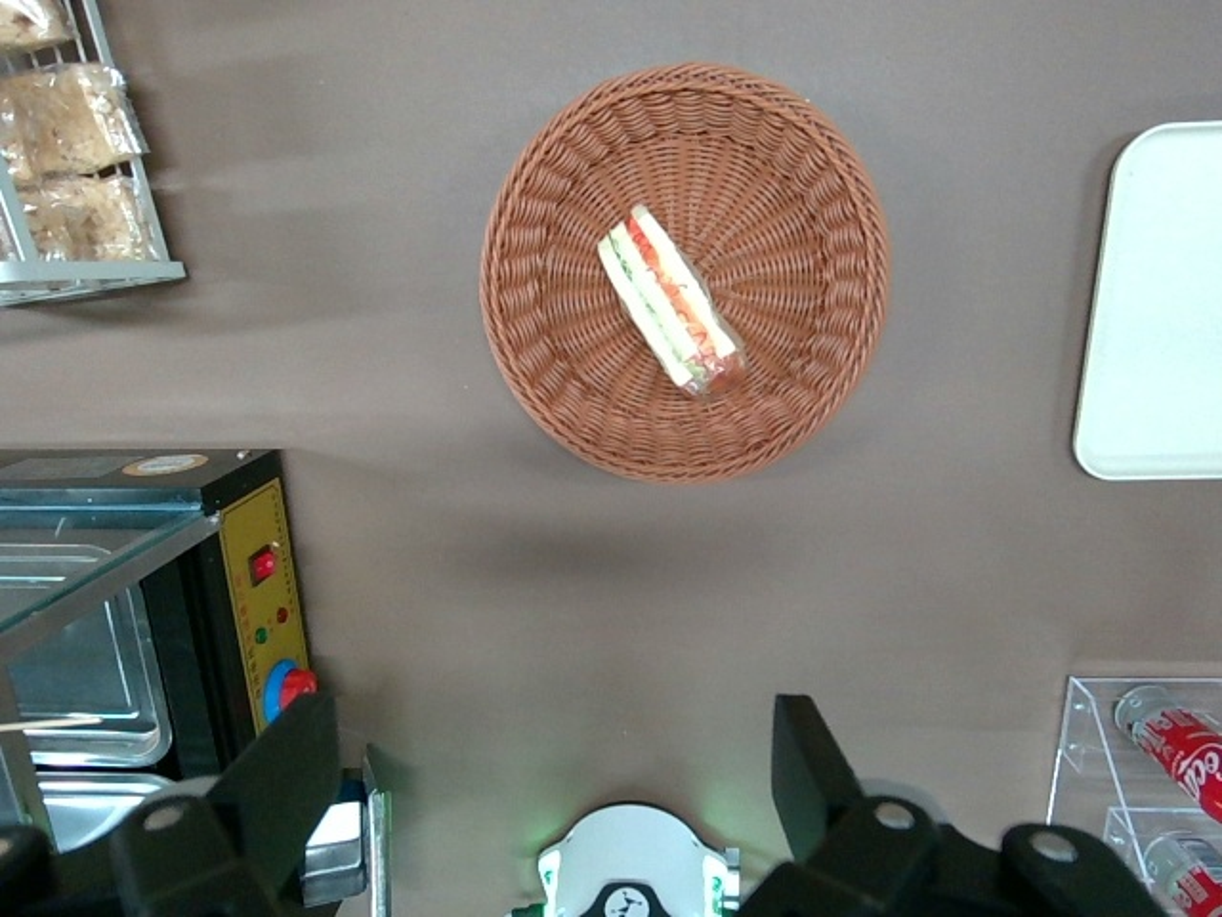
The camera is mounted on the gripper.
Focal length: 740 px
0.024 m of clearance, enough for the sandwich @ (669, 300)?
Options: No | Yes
No
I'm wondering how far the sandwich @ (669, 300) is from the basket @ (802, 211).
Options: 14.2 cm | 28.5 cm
14.2 cm
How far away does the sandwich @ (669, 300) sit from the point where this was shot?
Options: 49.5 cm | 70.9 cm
49.5 cm
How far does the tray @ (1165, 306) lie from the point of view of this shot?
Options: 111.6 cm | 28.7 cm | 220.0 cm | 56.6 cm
56.6 cm
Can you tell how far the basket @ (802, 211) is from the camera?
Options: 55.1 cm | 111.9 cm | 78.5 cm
55.1 cm
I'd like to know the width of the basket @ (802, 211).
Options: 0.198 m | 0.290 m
0.290 m
